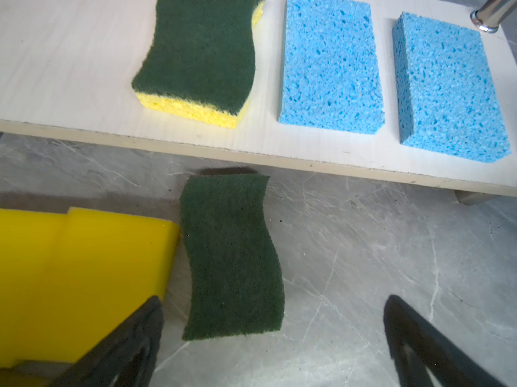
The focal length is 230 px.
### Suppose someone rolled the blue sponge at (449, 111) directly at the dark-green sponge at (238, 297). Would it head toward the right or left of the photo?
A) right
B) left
B

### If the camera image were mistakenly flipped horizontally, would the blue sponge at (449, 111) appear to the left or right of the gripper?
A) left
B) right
A

